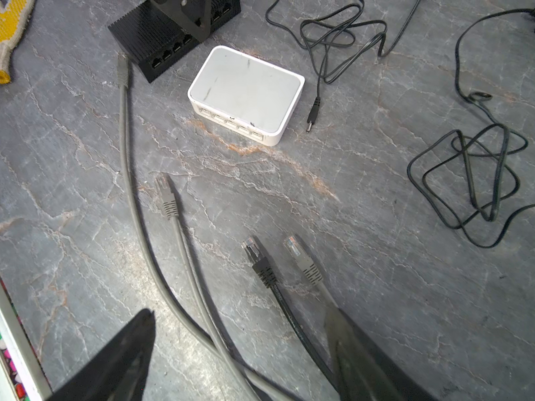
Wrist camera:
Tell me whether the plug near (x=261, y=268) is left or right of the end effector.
Hmm, right.
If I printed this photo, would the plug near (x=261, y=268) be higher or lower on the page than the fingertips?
The plug near (x=261, y=268) is higher in the photo.
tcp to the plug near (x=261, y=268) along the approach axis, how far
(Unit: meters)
Roughly 0.088 m.
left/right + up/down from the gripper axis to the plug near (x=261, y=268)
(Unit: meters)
It's 0.022 m right and 0.058 m down.
